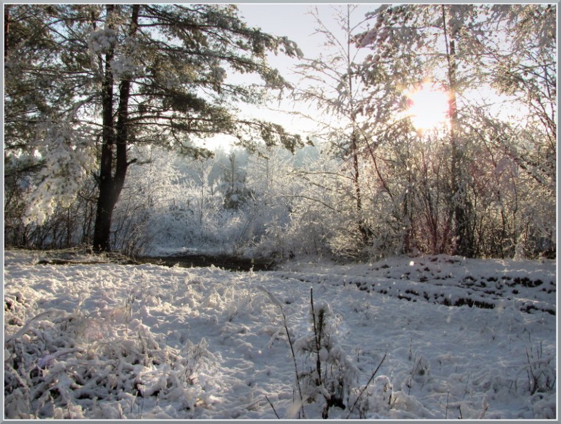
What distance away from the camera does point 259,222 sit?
2019cm

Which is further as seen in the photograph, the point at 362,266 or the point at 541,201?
the point at 362,266

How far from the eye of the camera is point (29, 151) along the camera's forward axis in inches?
242

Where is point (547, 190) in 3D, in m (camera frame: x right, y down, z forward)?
(4.59, -0.37, 5.87)

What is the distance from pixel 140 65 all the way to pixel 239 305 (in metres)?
5.49

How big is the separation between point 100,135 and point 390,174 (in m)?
6.32

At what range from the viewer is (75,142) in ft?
16.9

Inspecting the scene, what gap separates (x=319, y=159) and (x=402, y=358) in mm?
13336

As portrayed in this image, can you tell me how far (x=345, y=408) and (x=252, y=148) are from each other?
8.10 m

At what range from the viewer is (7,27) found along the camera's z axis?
190 inches

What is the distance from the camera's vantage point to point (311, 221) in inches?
480

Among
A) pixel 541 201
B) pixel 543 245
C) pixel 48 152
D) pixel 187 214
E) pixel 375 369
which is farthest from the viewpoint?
pixel 187 214

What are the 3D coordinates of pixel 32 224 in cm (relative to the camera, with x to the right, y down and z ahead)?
(-662, 34, 912)

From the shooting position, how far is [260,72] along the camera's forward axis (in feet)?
30.5

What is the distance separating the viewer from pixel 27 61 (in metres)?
6.35

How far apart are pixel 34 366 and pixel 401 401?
262cm

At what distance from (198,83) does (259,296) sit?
666 centimetres

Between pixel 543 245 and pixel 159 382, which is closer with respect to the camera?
pixel 159 382

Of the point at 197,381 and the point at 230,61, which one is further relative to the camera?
the point at 230,61

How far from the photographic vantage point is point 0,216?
2.84 metres

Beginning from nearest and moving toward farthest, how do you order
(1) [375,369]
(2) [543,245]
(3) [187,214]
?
(1) [375,369] → (2) [543,245] → (3) [187,214]

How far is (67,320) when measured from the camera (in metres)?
3.30

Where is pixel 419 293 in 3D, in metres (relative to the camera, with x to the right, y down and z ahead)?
(2.30, 1.34, 5.64)
